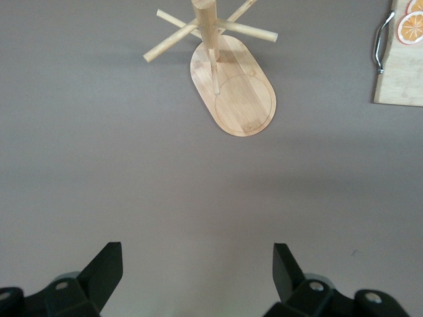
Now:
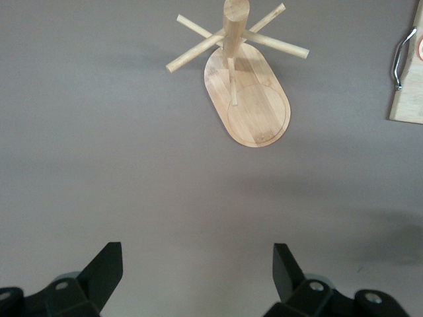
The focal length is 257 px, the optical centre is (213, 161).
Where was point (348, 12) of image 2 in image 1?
out of view
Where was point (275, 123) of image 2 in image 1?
[262, 112]
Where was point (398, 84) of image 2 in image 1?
[380, 67]
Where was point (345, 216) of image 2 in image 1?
[336, 200]
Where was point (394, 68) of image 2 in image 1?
[375, 52]
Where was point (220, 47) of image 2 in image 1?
[201, 39]
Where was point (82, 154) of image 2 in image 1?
[78, 152]
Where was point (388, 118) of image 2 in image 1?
[372, 101]
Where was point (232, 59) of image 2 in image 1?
[213, 50]
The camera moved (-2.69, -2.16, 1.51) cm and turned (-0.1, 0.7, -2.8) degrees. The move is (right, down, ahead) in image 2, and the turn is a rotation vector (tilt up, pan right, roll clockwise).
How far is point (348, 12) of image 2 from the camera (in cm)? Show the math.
In image 1: out of view, so can't triangulate
Depth ≈ 49.6 cm
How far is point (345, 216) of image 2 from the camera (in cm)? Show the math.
In image 1: (336, 200)
Lens distortion: small
Corrected for the turn = (336, 200) rotated by (0.1, -0.7, 2.8) degrees = (330, 205)
Parallax in x = 330 − 345 = -15 px
Pixels from centre = 330 − 213 = 117 px
Depth = (focal length × move right − pixels from centre × move ahead) ÷ parallax = (257 × (-2.69) − 117 × 1.51) ÷ (-15) = (-691.33 − 176.67) ÷ (-15) = -868 ÷ (-15) = 57.9 cm
